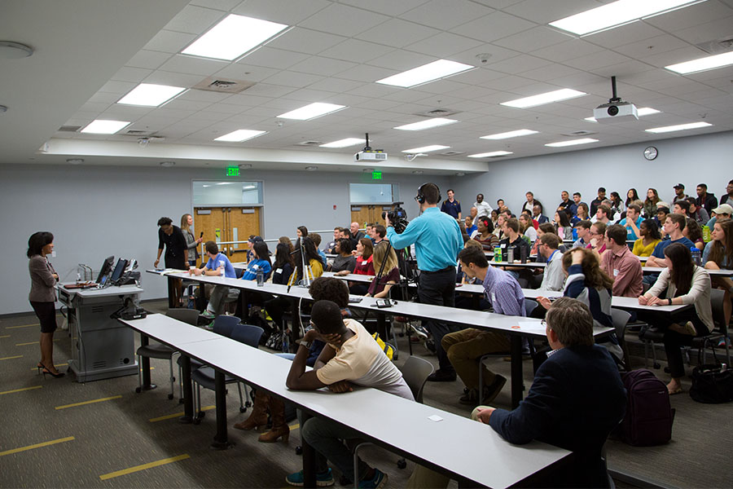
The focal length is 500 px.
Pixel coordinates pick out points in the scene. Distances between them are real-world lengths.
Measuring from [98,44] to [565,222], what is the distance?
8.19 metres

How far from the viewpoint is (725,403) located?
4039 millimetres

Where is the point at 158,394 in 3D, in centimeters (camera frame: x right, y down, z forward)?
(-199, 143, 477)

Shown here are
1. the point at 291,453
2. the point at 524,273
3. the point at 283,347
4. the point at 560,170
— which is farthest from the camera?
the point at 560,170

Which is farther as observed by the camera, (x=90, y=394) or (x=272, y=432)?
(x=90, y=394)

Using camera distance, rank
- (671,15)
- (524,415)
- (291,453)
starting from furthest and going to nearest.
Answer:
(671,15) > (291,453) > (524,415)

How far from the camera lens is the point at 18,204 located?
9992 mm

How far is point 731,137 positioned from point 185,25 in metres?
12.0

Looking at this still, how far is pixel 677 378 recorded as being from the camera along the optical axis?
4.30m

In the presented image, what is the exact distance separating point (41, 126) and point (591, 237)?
716 centimetres

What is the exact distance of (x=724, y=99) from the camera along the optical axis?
26.1ft

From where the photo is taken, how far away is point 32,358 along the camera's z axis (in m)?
6.37

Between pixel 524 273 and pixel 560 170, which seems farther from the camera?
pixel 560 170

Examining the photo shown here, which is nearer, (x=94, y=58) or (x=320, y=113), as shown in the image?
(x=94, y=58)

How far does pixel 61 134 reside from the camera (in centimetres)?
852

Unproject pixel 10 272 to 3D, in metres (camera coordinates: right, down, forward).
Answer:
(-7.08, 0.56, 9.95)

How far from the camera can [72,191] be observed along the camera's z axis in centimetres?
1052

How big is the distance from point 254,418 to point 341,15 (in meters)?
3.26

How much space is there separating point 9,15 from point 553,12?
155 inches

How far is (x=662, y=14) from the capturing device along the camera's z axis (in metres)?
4.36

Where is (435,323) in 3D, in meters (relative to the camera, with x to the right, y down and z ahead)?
(0.63, 0.72, 4.61)

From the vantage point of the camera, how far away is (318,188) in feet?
46.4

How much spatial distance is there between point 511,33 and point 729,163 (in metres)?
9.53
